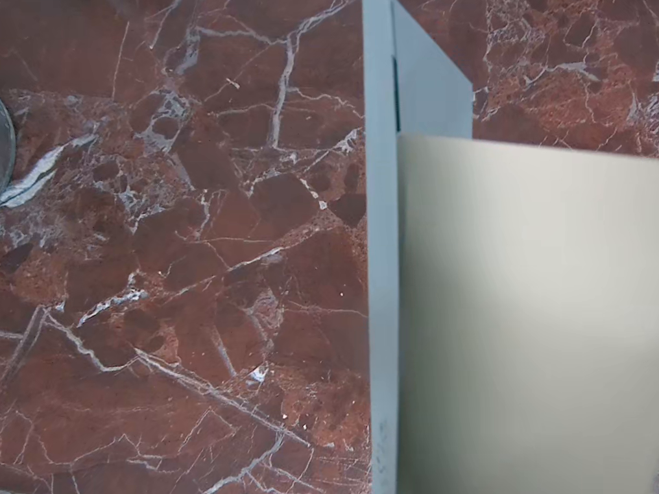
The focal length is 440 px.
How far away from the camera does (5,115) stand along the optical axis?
378mm

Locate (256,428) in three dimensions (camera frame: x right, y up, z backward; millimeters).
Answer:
(-48, -119, -305)

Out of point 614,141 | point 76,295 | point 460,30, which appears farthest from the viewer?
point 76,295

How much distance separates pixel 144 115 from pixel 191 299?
0.452 ft

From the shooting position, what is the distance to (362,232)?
313mm

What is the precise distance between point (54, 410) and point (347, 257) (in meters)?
0.234

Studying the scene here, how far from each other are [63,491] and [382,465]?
33.8cm

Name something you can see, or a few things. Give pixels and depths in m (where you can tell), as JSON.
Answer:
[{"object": "letter paper", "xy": [549, 332]}, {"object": "thin envelope", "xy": [383, 229], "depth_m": 0.076}]

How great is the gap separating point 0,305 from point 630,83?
48.3 cm

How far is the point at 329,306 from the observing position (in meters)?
0.308

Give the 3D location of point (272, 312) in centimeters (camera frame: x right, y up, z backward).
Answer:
(-3.7, -4.5, -31.6)

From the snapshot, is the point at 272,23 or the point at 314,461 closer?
the point at 314,461

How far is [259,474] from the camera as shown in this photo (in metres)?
0.299

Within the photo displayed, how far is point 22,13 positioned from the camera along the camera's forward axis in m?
0.400

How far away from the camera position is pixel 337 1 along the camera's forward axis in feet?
1.135

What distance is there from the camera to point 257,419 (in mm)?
305

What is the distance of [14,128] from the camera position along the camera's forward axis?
383 millimetres

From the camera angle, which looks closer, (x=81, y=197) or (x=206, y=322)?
(x=206, y=322)
